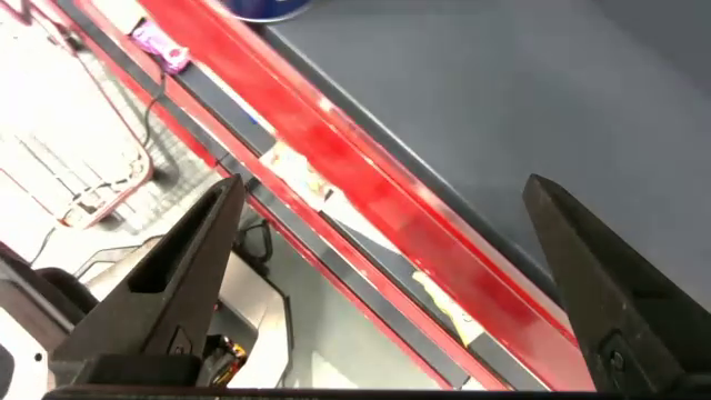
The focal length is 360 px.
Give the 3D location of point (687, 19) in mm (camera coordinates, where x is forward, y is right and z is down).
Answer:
(208, 188, -104)

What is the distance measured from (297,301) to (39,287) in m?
0.695

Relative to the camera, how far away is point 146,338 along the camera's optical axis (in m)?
0.068

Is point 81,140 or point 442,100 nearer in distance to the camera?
point 442,100

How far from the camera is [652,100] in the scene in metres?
0.193

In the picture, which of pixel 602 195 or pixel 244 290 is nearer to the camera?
pixel 602 195

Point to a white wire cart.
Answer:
[78, 166]

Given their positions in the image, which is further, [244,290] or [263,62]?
[244,290]

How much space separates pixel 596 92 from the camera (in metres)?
0.191

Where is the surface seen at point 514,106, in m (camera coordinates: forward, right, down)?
(0.184, 0.081, -0.049)

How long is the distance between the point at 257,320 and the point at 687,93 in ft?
2.752

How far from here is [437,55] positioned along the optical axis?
187 millimetres

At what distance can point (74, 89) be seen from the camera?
1104 millimetres

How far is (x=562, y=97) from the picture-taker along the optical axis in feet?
0.618

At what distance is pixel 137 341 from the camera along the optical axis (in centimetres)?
6.7

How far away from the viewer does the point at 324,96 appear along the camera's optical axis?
17.4 centimetres

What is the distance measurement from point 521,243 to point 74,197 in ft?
4.141

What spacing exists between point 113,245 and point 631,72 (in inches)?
50.79
